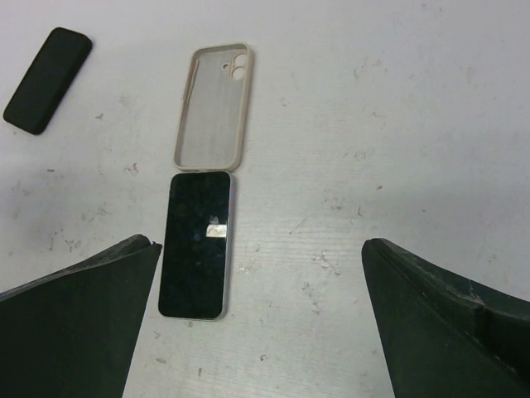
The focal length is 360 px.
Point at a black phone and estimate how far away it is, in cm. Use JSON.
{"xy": [66, 49], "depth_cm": 48.3}
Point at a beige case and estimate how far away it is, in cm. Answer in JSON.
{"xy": [217, 89], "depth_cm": 40.6}
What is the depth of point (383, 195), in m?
0.33
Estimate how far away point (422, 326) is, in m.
0.10
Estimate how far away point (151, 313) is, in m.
0.36
